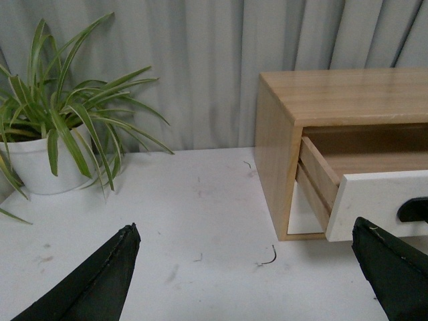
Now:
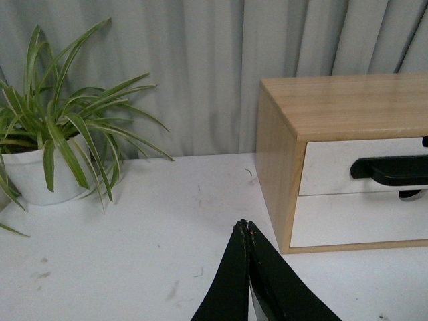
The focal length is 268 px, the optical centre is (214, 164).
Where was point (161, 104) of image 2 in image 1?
[162, 98]
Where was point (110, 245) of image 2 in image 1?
[111, 232]
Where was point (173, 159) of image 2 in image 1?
[173, 152]
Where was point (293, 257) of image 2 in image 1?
[290, 244]
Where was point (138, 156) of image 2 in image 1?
[139, 150]
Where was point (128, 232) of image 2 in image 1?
[129, 220]
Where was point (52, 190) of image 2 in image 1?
[56, 175]
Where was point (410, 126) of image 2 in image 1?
[403, 113]
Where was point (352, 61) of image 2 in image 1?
[349, 56]
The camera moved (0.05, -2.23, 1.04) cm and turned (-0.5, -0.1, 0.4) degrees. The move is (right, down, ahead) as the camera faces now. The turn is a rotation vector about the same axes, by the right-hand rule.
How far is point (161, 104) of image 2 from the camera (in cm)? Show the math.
Same point in image 1: (162, 98)
Lens distortion: small
Corrected for the turn = (162, 98) rotated by (0.5, 0.1, -0.4) degrees = (162, 96)
Parallax in y = 96 - 104 = -8 px, too small to triangulate
Estimated depth ≈ 59.9 cm
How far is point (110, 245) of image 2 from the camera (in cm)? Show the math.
Same point in image 1: (111, 232)
Lens distortion: small
Corrected for the turn = (111, 232) rotated by (0.5, 0.1, -0.4) degrees = (112, 230)
Parallax in y = 230 - 245 = -15 px
Pixels from centre = 230 - 164 = 66 px
Depth = (focal length * move down - pixels from centre * move ahead) / parallax = (268 * (-2.23) - 66 * 1.04) / (-15) = (-597.64 - 68.64) / (-15) = -666.28 / (-15) = 44.4 cm
